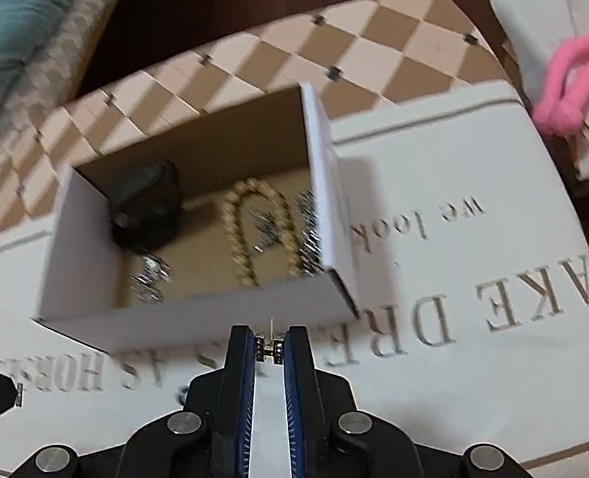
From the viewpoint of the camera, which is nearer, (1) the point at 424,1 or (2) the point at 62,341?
(2) the point at 62,341

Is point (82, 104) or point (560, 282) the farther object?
point (82, 104)

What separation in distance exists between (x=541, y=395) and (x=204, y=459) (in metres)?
0.184

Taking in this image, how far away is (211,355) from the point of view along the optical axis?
9.82 inches

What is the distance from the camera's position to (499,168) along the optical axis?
246 millimetres

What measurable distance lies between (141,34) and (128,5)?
0.401 meters

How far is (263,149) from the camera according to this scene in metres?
0.276

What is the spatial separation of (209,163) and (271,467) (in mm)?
195

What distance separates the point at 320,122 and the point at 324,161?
0.096ft

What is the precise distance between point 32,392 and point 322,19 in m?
0.417

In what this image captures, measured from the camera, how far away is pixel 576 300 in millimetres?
194

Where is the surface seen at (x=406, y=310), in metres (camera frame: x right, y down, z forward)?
(0.061, 0.039, 0.226)

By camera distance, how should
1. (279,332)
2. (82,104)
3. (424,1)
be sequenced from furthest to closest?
1. (82,104)
2. (424,1)
3. (279,332)

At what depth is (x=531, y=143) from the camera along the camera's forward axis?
246 millimetres

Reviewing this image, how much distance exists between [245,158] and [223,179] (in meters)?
0.026

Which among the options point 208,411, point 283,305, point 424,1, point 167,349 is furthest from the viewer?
point 424,1

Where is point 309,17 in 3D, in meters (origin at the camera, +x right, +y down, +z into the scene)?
(0.017, -0.216, 0.379)

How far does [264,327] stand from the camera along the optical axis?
9.06 inches

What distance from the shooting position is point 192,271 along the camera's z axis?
281mm

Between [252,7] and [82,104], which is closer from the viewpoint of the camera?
[82,104]

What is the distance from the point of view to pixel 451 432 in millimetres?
188

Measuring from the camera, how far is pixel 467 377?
19.8 centimetres

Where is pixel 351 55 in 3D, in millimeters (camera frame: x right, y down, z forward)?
(49, -154, 335)
